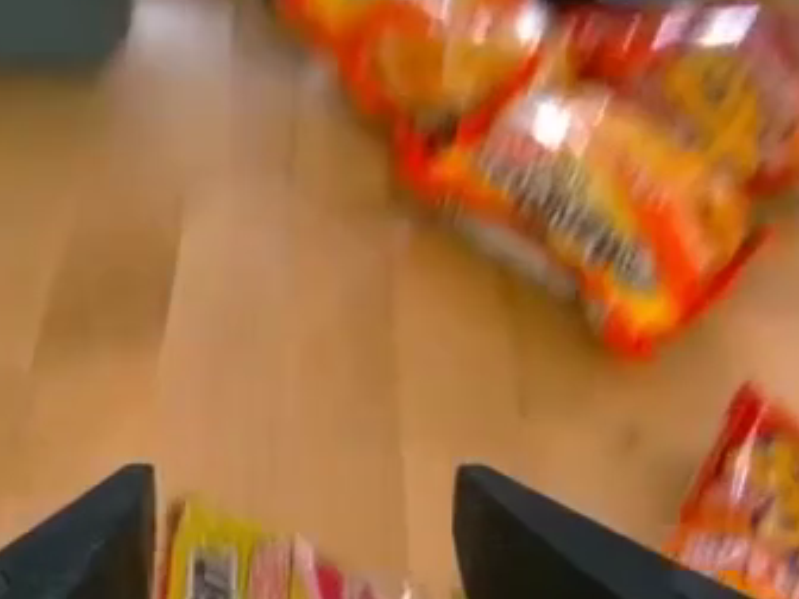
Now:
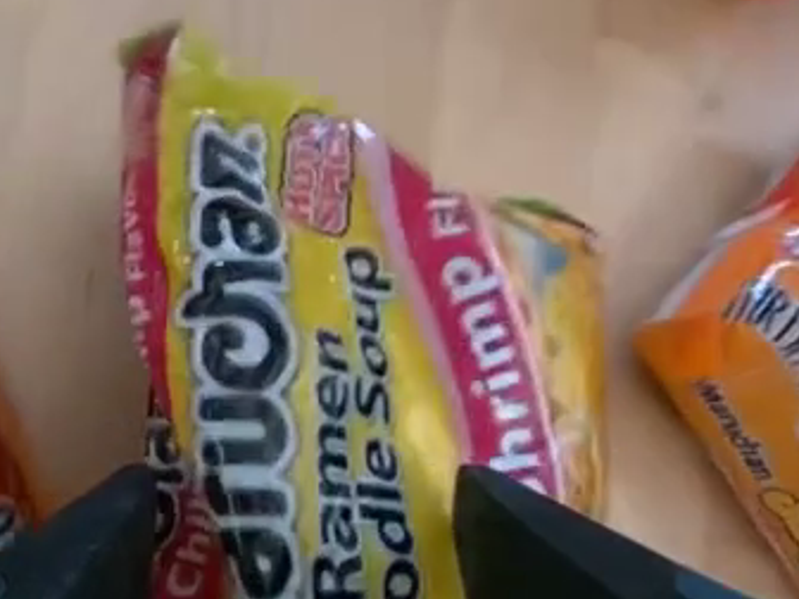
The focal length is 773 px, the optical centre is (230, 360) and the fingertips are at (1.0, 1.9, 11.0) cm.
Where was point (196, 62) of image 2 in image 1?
[197, 512]
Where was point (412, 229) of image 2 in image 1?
out of view
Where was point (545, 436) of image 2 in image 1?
out of view
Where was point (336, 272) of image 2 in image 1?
out of view
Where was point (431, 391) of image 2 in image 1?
out of view
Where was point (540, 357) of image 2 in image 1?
out of view
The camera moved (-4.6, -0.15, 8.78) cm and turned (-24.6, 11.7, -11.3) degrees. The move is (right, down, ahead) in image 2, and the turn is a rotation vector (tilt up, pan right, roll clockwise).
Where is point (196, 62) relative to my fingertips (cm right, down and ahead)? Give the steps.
Same point in image 1: (197, 512)
Lens distortion: small
Corrected for the turn = (197, 512) rotated by (24.6, -11.7, 11.3) degrees = (36, 149)
Disparity in x = 36 − 196 = -160 px
Pixels from centre = 36 − 230 = -194 px
Depth = (focal length × move right − pixels from centre × move ahead) / disparity = (773 × (-4.6) − (-194) × 8.78) / (-160) = (-3555.8 − (-1703.32)) / (-160) = -1852.48 / (-160) = 11.6 cm
Right of the camera = (x − centre x) × depth / focal length = (196 − 230) × 11.6 / 773 = -0.5 cm
Down from the camera = (y − centre y) × depth / focal length = (62 − 360) × 11.6 / 773 = -4.5 cm
From the fingertips = (right, down, depth) − fingertips = (-0.5, -4.5, 11.6) − (1.0, 1.9, 11.0) = (-1.5, -6.4, 0.6) cm
Between the fingers? no
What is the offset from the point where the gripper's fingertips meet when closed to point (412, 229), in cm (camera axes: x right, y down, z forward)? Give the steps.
Same point in image 1: out of view, so can't triangulate
Depth ≈ 11.6 cm
Right of the camera = (x − centre x) × depth / focal length = (412 − 230) × 11.6 / 773 = 2.7 cm
Down from the camera = (y − centre y) × depth / focal length = (229 − 360) × 11.6 / 773 = -2.0 cm
From the fingertips = (right, down, depth) − fingertips = (2.7, -2.0, 11.6) − (1.0, 1.9, 11.0) = (1.7, -3.9, 0.6) cm
Between the fingers? no
